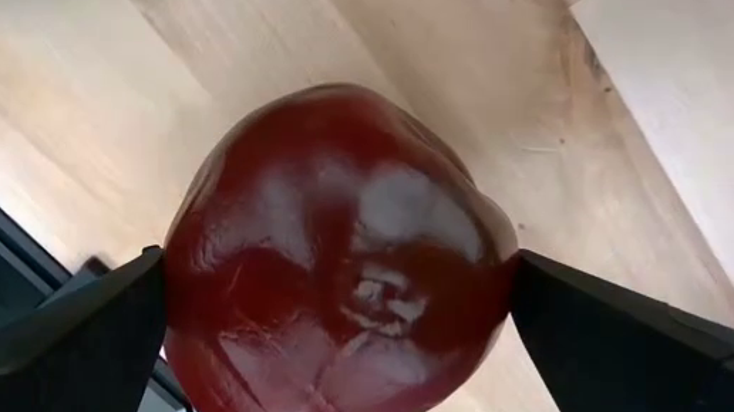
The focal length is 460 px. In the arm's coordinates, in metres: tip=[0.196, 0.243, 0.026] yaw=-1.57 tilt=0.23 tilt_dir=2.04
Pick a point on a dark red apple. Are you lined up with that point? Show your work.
Dark red apple: pixel (339, 269)
Where the gripper would land: (347, 262)
Offset right in the image ≈ 0.001 m
Offset up in the image ≈ 0.016 m
Image right, in the arm's axes = (cos(yaw), sin(yaw)) = (cos(-1.57), sin(-1.57)) = (0.001, -1.000)
Image up, in the arm's axes = (-sin(yaw), cos(yaw)) = (1.000, 0.001)
Move = offset right × image right + offset up × image up = 0.001 × (0.001, -1.000) + 0.016 × (1.000, 0.001) = (0.016, -0.001) m
Target = tip + move = (0.196, 0.243) + (0.016, -0.001) = (0.212, 0.242) m
Length of the move = √(0.016² + (-0.001)²) = 0.016 m
Lined up (within 0.02 m)? 0.016 < 0.02, so yes
